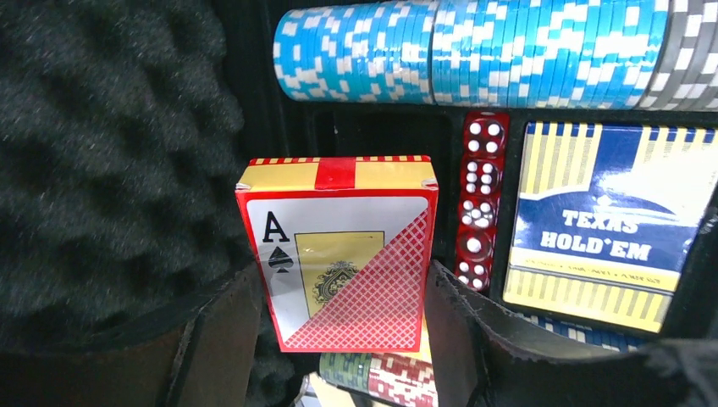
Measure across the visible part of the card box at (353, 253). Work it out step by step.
Physical span ≈ 6.2 cm
Edge pixels: (255, 253), (429, 253)
Span in pixels = 429 - 255 = 174 px
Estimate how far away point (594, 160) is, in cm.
14.1
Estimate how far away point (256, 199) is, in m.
0.115
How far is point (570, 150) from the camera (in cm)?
14.3
